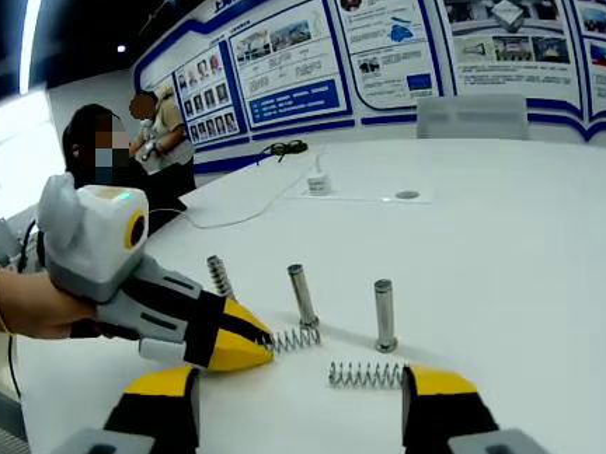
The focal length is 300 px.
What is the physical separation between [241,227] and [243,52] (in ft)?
8.996

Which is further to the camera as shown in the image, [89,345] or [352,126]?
[352,126]

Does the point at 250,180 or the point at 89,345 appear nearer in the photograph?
the point at 89,345

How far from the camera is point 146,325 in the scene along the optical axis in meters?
0.166

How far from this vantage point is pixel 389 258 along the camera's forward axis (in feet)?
1.020

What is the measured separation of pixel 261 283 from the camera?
12.55 inches

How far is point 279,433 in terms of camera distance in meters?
0.149

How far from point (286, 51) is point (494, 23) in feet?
5.731

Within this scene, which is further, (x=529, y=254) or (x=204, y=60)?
(x=204, y=60)

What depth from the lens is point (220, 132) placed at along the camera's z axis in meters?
3.257

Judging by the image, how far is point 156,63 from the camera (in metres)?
3.357

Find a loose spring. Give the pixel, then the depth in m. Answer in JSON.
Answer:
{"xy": [368, 373], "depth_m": 0.171}

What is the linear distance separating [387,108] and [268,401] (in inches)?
89.57

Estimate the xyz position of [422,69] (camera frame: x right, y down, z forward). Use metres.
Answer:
(0.857, -1.134, 1.771)

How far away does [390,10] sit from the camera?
5.436ft

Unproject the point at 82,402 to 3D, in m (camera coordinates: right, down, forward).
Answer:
(-0.200, 0.158, 0.174)

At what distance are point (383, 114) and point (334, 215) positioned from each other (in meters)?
1.968

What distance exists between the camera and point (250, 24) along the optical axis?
2.343 meters
